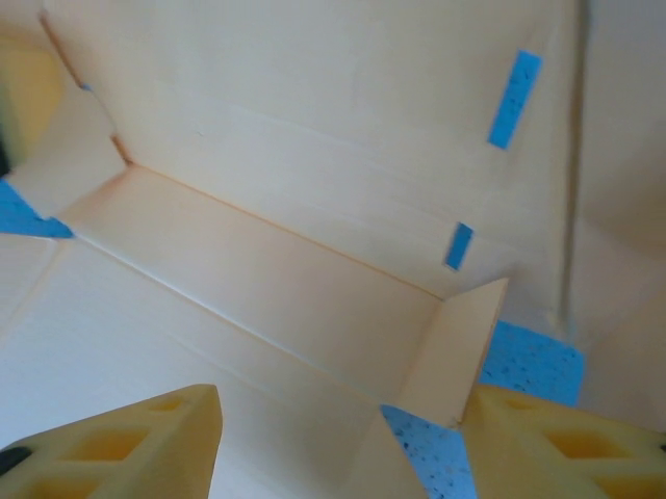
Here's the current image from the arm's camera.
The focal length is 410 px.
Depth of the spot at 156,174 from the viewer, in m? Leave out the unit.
0.171
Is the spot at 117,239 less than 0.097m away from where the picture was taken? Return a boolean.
False
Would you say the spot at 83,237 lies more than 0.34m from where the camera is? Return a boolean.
False
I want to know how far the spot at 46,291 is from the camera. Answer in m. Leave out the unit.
0.157
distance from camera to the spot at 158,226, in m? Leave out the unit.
0.164
